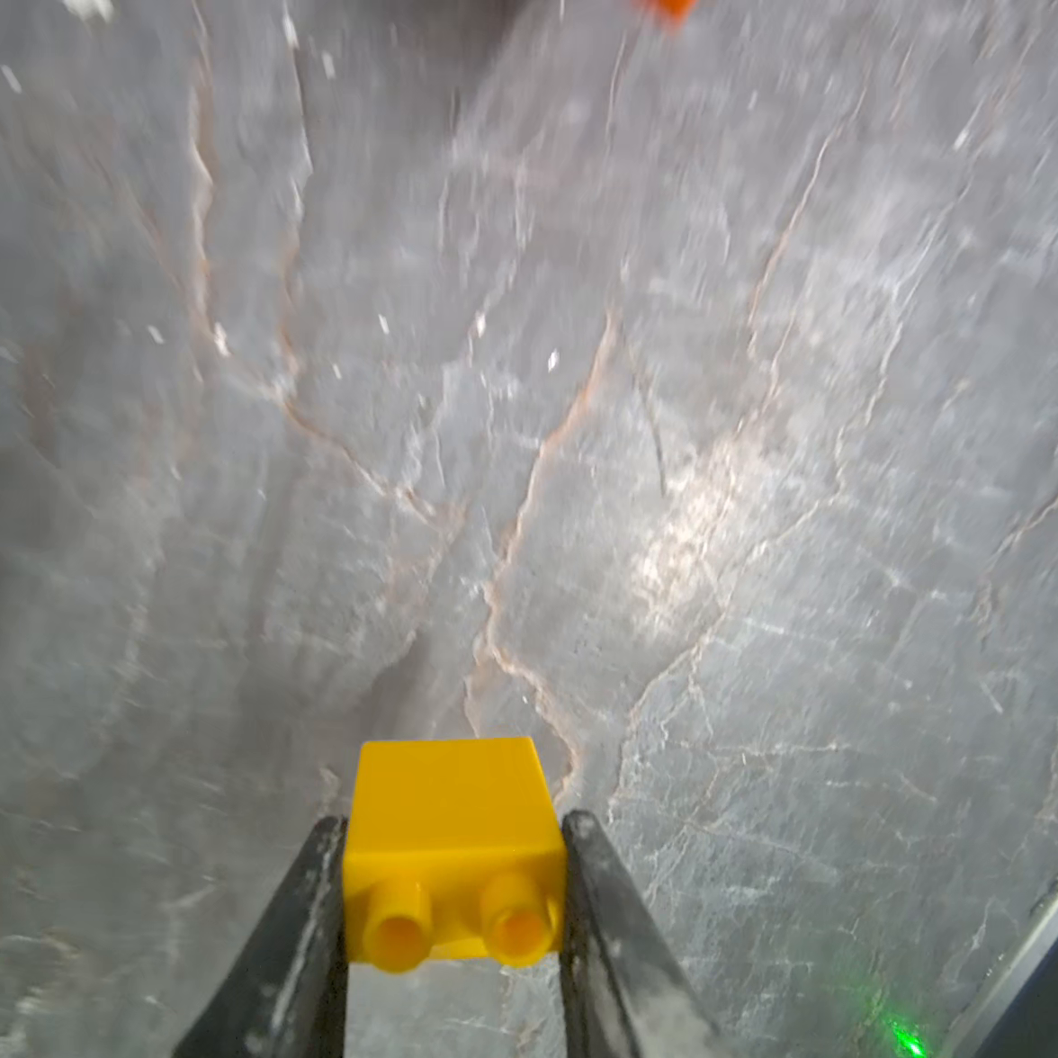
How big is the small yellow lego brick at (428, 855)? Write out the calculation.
Physical span ≈ 3.0 cm
Opposite edges: (344, 858), (565, 852)
Span in pixels = √((565 − 344)² + (858 − 852)²) = 221 px
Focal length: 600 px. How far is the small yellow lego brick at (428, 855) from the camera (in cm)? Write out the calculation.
Distance from the camera = focal length × physical span ÷ span in pixels = 600 × 3.0 ÷ 221 = 8.1 cm
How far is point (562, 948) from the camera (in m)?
0.088
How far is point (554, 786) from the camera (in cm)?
15.3
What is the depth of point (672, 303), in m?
0.140
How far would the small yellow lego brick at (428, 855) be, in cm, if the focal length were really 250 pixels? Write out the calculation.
Distance from the camera = focal length × physical span ÷ span in pixels = 250 × 3.0 ÷ 221 = 3.4 cm
